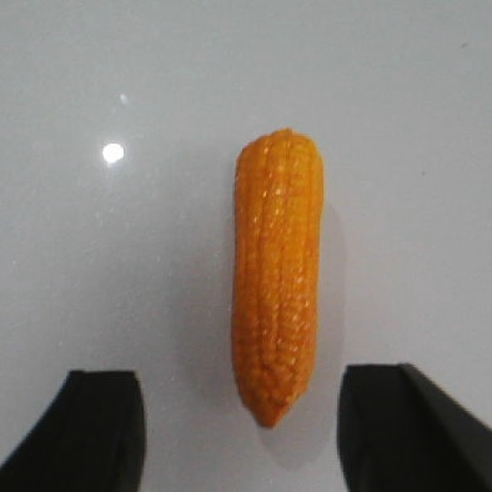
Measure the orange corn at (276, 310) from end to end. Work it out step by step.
Physical span ≈ 13.7 cm
Opposite edges: (274, 425), (280, 130)
Span in pixels = √((280 − 274)² + (425 − 130)²) = 295 px
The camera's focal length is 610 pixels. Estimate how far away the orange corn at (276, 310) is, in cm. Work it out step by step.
Depth = focal length × physical span / span in pixels = 610 × 13.7 / 295 = 28.3 cm
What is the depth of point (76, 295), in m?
0.320
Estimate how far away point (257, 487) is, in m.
0.283
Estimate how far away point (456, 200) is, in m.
0.324
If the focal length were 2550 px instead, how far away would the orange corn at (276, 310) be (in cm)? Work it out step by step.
Depth = focal length × physical span / span in pixels = 2550 × 13.7 / 295 = 118.4 cm
